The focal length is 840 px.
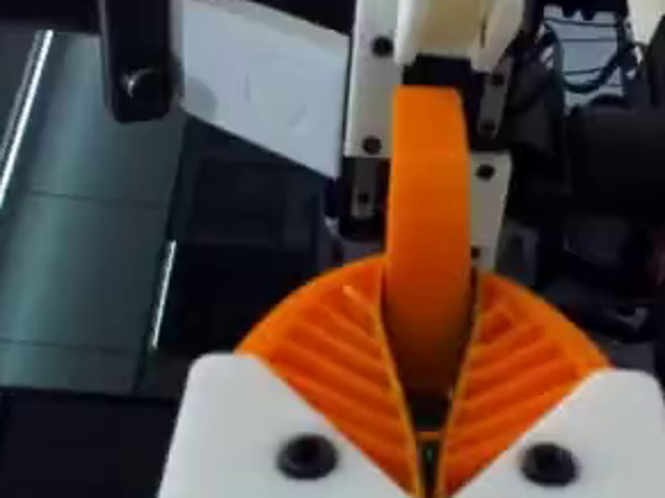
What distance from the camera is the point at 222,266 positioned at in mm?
3138

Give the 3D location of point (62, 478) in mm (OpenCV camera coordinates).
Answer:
(-528, 453, 1721)

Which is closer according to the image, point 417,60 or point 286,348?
point 286,348

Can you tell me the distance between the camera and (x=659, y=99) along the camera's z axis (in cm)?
48.9

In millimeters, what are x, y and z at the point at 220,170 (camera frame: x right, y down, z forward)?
(-425, -305, 3261)

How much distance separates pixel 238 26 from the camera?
0.355 meters

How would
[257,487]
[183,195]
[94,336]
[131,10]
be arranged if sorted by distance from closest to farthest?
[257,487] < [131,10] < [94,336] < [183,195]

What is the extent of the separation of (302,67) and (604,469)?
24.1cm

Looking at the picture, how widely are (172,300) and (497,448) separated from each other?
2.990 m

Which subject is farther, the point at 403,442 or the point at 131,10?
the point at 131,10

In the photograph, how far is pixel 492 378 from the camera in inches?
6.34

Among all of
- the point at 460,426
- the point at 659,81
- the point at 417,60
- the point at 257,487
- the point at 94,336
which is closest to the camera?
the point at 257,487

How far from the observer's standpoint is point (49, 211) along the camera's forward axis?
122.19 inches

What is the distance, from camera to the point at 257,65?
0.355 meters

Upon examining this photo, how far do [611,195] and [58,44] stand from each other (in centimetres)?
325.4

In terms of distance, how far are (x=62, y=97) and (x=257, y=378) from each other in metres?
3.358

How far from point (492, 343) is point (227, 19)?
0.236 m

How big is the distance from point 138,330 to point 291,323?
2.874m

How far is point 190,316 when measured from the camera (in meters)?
3.060

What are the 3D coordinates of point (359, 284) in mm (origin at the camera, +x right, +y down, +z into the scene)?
(6, 8, 181)

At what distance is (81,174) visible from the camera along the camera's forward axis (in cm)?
317.4

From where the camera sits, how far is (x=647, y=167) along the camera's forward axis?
43.5cm

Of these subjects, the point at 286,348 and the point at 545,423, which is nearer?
the point at 545,423
